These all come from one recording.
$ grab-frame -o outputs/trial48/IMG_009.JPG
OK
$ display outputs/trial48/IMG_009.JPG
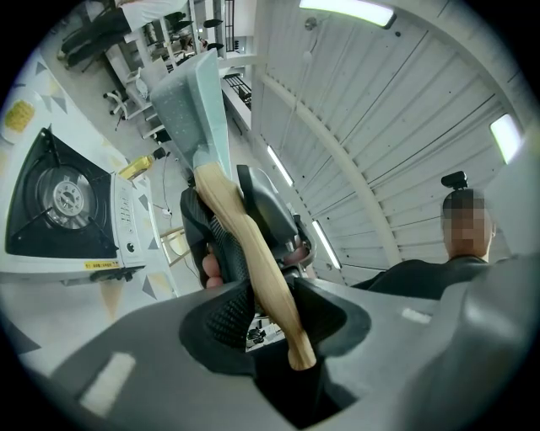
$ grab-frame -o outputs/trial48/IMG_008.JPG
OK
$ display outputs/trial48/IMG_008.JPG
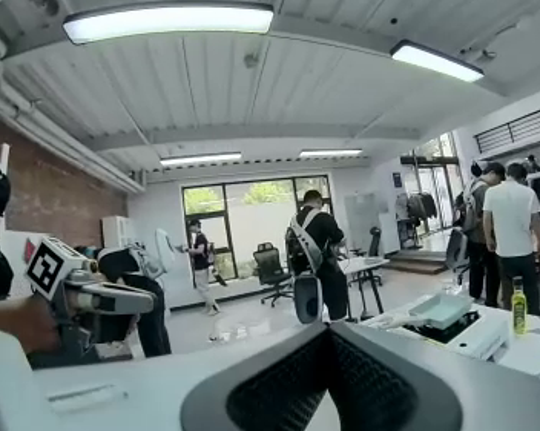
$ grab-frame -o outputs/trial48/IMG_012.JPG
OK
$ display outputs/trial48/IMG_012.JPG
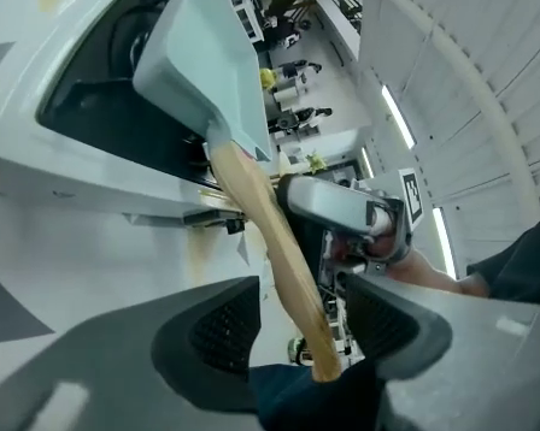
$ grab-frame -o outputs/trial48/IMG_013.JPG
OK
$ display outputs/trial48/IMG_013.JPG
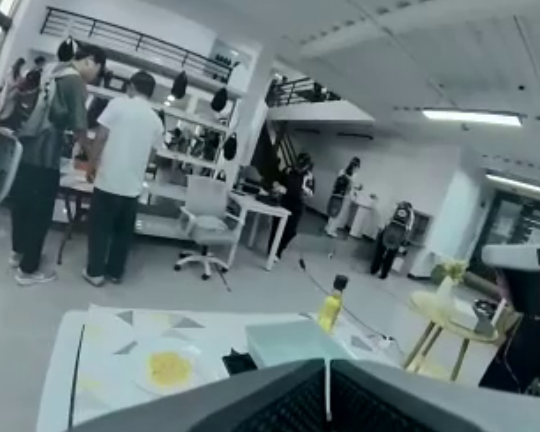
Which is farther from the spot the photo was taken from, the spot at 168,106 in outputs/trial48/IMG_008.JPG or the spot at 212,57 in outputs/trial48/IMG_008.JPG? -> the spot at 168,106 in outputs/trial48/IMG_008.JPG
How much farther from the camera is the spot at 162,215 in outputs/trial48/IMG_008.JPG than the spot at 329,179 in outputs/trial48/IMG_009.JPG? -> 270 cm
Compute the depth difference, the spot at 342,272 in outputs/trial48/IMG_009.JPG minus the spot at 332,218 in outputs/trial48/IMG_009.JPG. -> 42 cm
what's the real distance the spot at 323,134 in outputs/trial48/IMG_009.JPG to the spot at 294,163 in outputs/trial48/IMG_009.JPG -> 142 cm
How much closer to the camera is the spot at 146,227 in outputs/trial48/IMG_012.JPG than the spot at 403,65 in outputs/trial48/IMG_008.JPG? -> 179 cm
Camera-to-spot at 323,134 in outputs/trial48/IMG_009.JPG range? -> 168 cm
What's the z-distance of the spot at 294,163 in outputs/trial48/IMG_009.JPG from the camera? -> 308 cm
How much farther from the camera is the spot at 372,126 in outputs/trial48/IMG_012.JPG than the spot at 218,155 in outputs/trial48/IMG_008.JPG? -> 55 cm
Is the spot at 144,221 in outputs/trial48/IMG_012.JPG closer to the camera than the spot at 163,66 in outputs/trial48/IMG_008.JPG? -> yes
